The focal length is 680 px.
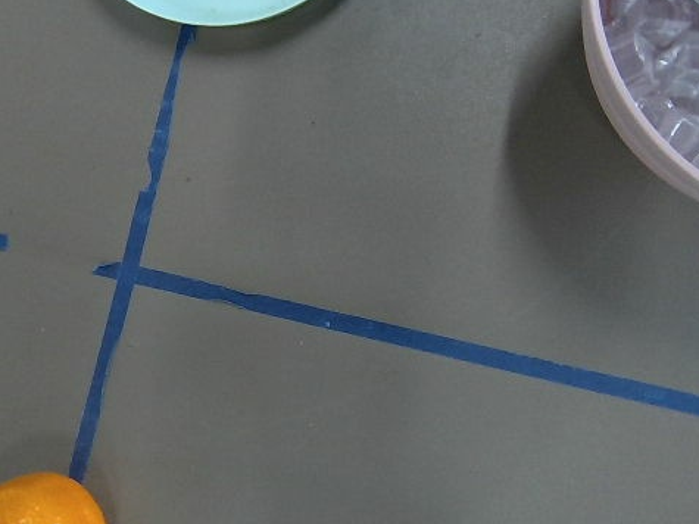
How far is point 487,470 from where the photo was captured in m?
0.35

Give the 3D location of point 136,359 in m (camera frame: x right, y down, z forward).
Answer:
(-0.116, 0.053, 0.368)

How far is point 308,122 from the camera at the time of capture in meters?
0.37

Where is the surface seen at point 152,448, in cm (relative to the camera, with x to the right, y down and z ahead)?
(-10.6, 10.0, 36.5)

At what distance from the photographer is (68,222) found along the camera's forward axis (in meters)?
0.38

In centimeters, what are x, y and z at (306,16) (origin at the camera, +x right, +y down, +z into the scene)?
(-2.4, -13.6, 37.3)

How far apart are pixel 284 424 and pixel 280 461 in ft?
0.06

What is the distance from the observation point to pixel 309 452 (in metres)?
0.36

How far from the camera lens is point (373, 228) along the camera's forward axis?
364 millimetres

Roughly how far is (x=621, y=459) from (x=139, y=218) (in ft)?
0.93

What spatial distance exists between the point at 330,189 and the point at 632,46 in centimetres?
16.0

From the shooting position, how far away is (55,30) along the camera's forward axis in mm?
383

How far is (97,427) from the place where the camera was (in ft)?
1.21

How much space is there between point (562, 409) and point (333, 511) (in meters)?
0.13

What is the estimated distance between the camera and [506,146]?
14.24 inches

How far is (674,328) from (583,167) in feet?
0.31

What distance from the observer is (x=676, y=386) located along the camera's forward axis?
349mm

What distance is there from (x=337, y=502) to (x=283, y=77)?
230 mm
